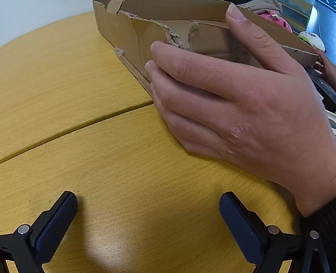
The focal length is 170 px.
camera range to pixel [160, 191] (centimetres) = 12.3
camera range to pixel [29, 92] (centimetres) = 18.5
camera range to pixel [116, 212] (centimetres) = 10.9
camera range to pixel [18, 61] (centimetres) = 26.0
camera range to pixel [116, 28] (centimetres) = 19.8
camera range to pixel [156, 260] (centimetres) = 9.2
